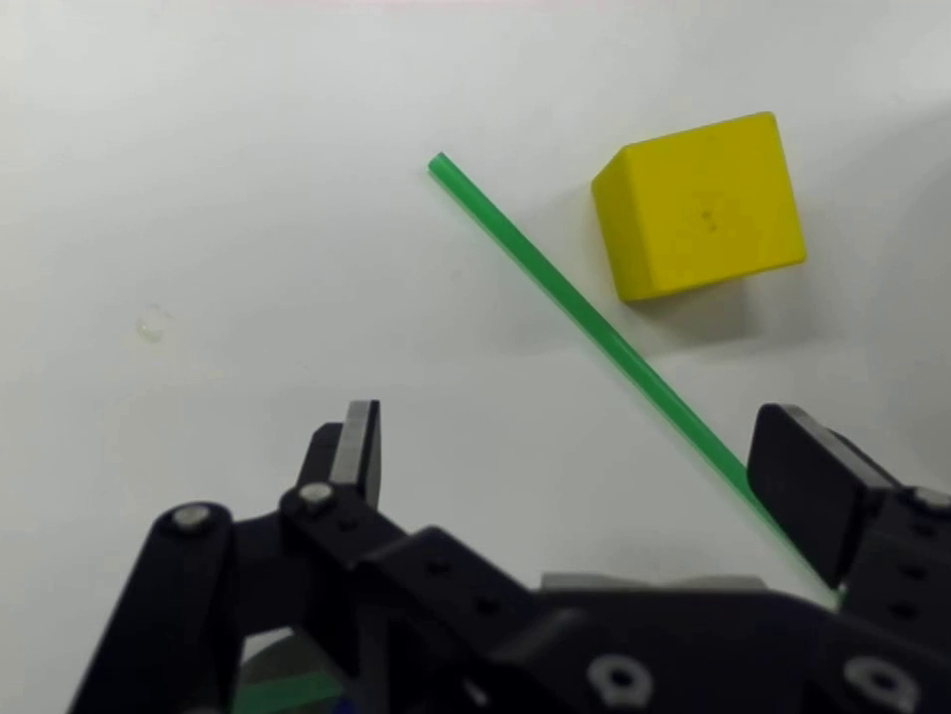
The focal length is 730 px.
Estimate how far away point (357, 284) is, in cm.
28.8
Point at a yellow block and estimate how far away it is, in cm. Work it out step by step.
Location: (691, 190)
Endpoints: (678, 133), (714, 282)
Apparent size = √((714 − 678)² + (282 − 133)²) = 153 px
True size ≈ 4.9 cm
Depth = focal length × true size ÷ apparent size = 730 × 4.9 ÷ 153 = 23.4 cm
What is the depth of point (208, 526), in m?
0.11
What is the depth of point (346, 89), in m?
0.28
